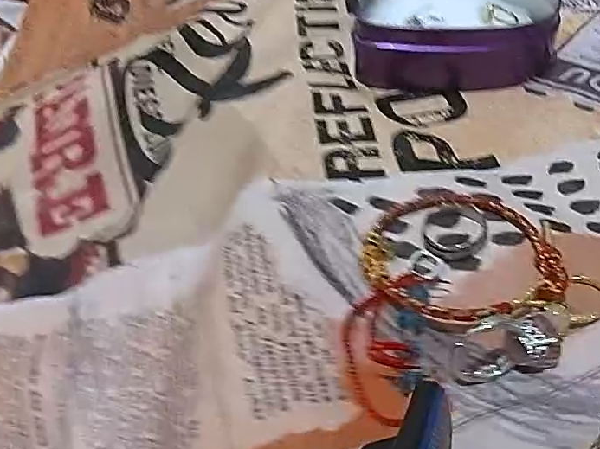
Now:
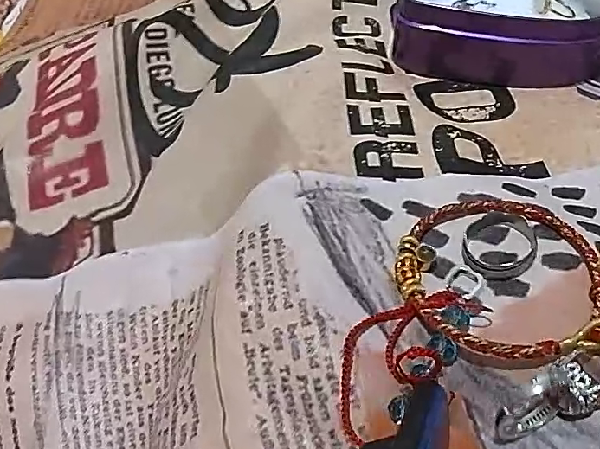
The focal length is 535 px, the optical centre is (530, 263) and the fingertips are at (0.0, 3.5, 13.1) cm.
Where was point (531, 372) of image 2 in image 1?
[486, 330]
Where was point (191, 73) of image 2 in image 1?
[176, 105]
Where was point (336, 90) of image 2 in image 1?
[306, 108]
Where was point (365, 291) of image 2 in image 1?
[337, 274]
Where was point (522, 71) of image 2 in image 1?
[471, 76]
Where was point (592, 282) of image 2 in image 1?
[535, 252]
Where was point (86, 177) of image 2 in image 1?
[88, 204]
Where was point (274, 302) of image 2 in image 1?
[258, 287]
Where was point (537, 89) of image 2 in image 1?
[486, 91]
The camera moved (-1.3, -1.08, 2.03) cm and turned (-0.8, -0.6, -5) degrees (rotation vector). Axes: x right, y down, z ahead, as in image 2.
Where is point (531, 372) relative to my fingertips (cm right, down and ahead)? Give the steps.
Same point in image 1: (486, 330)
Lens distortion: small
With the camera's turn undone = (486, 330) rotated by (0.8, 0.6, 5) degrees = (486, 319)
Parallax in y = 319 - 372 = -53 px
Pixels from centre = 319 - 263 = 56 px
Depth = (focal length * move down - pixels from centre * move ahead) / parallax = (535 * (-1.08) - 56 * 2.03) / (-53) = (-577.8 - 113.68) / (-53) = -691.48 / (-53) = 13.0 cm
Right of the camera = (x - centre x) * depth / focal length = (531 - 530) * 13.0 / 535 = 0.0 cm
Down from the camera = (y - centre y) * depth / focal length = (372 - 263) * 13.0 / 535 = 2.6 cm
Offset = (right, down, depth) - fingertips = (0.0, 2.6, 13.0) - (0.0, 3.5, 13.1) = (0.0, -0.9, -0.1) cm
Between the fingers? yes
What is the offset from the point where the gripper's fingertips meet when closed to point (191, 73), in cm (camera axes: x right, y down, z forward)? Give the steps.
Same point in image 1: (176, 105)
Lens distortion: too large to triangulate
Estimated depth ≈ 20.1 cm
Right of the camera ≈ -15.8 cm
Down from the camera ≈ -8.9 cm
Offset = (right, down, depth) - fingertips = (-15.8, -8.9, 20.1) - (0.0, 3.5, 13.1) = (-15.8, -12.4, 7.0) cm
Between the fingers? no
